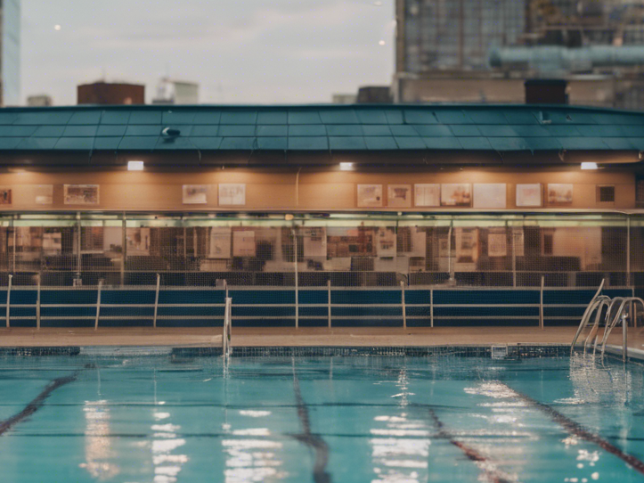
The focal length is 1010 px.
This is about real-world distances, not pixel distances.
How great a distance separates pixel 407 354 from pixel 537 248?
6949mm

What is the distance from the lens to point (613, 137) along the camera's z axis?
1143 inches

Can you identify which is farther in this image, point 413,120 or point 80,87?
point 80,87

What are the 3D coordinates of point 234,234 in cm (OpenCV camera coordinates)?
(-211, -16, 2442)

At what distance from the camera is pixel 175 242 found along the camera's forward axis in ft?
79.2

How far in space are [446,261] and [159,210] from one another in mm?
7018

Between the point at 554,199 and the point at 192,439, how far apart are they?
1997 centimetres

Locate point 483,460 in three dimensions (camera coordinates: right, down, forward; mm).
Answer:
(1596, 2184, 10426)

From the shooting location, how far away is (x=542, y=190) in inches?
1155

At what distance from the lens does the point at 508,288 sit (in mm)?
24783

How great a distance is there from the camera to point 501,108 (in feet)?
101

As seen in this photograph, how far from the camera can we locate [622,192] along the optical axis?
29800 millimetres

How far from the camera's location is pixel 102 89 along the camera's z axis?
41.3 meters

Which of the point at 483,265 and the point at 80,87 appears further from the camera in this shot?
the point at 80,87

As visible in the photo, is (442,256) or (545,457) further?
(442,256)

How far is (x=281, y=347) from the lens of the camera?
62.1 ft

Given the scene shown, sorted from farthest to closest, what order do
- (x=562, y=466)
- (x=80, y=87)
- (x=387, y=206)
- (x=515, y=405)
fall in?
(x=80, y=87)
(x=387, y=206)
(x=515, y=405)
(x=562, y=466)

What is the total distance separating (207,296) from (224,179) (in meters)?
5.20

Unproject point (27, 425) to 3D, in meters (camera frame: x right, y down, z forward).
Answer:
(-3.53, 2.21, 11.92)

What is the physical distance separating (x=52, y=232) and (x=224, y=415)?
12.1 meters

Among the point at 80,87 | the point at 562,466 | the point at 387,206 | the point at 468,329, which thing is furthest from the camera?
the point at 80,87

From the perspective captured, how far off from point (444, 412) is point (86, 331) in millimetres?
11393

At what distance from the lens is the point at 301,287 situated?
24.1m
